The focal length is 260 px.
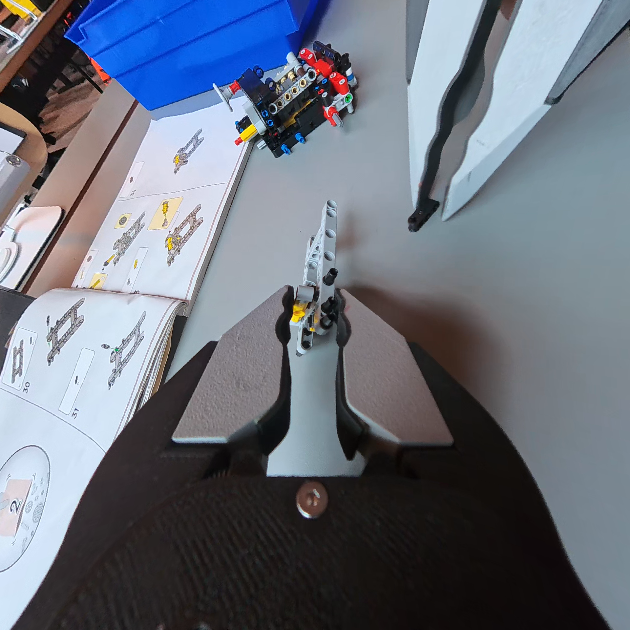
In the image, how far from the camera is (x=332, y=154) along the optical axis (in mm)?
225

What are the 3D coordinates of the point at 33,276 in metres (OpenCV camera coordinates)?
(-0.377, -0.052, 0.355)

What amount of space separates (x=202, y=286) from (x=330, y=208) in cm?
13.1

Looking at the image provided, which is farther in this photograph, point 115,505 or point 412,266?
point 412,266

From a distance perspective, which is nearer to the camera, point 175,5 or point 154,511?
point 154,511

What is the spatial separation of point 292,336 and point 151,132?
15.01 inches

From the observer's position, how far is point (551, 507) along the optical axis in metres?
0.106

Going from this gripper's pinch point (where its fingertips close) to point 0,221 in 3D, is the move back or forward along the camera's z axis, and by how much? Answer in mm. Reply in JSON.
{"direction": "forward", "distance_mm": 160}

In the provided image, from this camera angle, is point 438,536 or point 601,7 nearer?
point 438,536

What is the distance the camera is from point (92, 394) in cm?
21.9

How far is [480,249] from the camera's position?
0.499 feet

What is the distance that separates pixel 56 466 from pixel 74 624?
0.253 m

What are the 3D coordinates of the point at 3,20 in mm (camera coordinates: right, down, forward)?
(-1437, -1359, 1221)

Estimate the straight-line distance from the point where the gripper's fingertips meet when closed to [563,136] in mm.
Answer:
174

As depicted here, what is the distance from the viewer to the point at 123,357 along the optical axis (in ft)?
0.718

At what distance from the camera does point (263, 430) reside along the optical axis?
0.226 feet

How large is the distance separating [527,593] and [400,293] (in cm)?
13.4

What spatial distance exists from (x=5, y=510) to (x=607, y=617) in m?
0.374

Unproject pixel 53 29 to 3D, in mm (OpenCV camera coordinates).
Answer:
(-1327, -1449, 1341)

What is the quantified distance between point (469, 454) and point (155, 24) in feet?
1.548

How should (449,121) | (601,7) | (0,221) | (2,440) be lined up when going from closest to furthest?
1. (601,7)
2. (449,121)
3. (2,440)
4. (0,221)

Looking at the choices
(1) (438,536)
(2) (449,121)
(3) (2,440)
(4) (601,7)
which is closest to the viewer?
(1) (438,536)

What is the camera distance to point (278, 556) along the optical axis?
4.3cm

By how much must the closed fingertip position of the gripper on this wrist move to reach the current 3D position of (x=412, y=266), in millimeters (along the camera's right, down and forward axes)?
(61, -15, 11)

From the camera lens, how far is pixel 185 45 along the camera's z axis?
30.8 centimetres

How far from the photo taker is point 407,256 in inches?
6.59

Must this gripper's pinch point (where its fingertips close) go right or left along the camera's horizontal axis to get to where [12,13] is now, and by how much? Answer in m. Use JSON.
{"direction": "left", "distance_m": 1.401}
